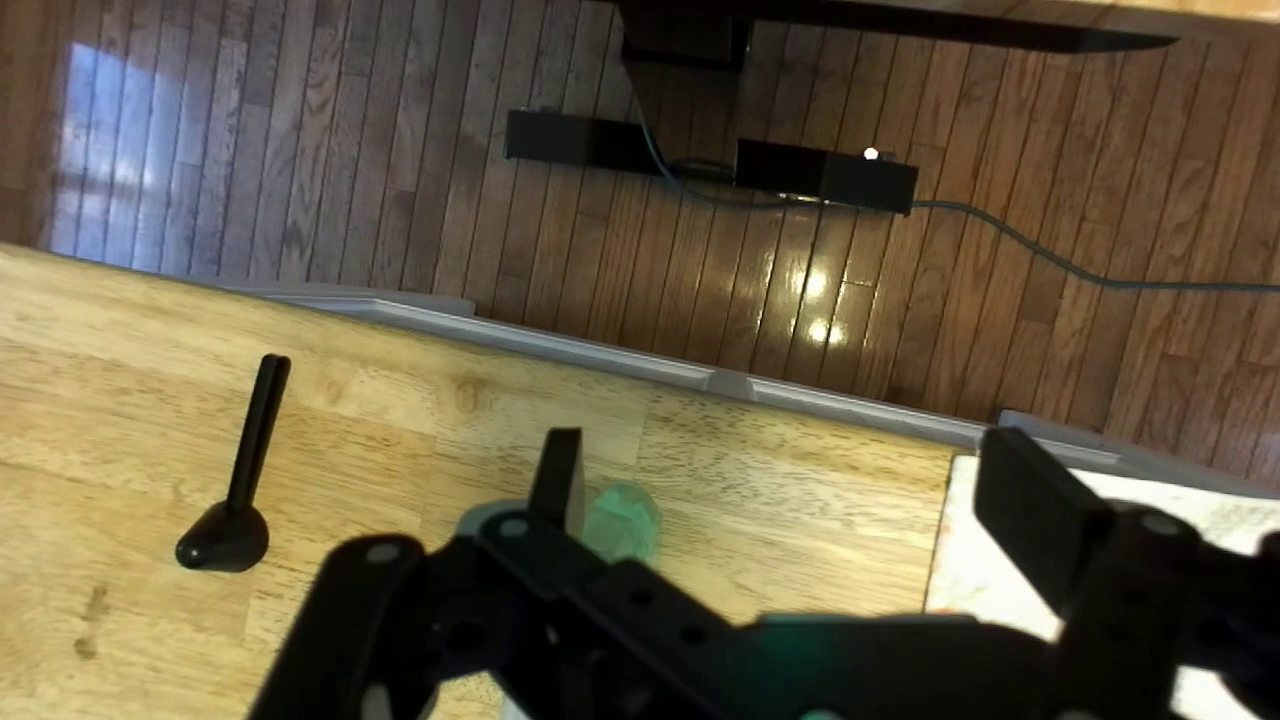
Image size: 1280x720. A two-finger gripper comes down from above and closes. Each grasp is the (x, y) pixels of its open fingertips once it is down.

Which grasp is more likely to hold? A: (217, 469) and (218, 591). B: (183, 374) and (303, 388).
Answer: A

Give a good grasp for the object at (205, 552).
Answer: [[223, 430], [281, 489]]

